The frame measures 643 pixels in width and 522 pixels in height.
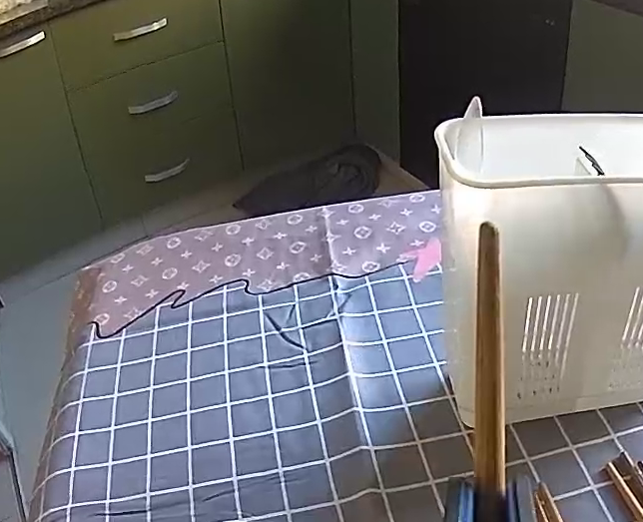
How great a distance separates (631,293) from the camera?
0.835ft

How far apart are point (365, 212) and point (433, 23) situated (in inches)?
42.74

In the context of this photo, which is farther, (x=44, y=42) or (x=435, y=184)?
(x=435, y=184)

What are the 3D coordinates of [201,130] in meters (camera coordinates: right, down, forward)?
(-0.366, -0.385, 1.773)

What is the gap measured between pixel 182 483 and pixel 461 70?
50.55 inches

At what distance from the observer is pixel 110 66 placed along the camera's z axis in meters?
1.534

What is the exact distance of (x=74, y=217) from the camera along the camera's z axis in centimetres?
171.0

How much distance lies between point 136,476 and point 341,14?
5.513 ft

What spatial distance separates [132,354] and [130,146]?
1.404 meters

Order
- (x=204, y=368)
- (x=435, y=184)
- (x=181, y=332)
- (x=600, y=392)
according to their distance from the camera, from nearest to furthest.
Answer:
(x=600, y=392) < (x=204, y=368) < (x=181, y=332) < (x=435, y=184)

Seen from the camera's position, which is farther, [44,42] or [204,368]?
[44,42]

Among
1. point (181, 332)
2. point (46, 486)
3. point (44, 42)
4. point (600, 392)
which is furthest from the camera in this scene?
point (44, 42)

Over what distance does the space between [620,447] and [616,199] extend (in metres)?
0.149

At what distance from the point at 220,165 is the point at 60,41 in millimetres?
649

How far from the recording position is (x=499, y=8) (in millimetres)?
1187

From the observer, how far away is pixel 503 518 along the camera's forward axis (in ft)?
0.342

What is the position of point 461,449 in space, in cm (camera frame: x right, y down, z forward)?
(7.2, 9.9, 30.7)

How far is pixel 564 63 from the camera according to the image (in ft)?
3.543

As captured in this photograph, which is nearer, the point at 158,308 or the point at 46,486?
the point at 46,486

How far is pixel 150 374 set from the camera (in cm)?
38.8

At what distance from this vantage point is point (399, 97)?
1.699 m

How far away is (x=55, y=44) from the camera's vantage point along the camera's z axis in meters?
1.425

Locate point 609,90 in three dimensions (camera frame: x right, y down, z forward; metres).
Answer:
(0.501, -0.327, 1.001)
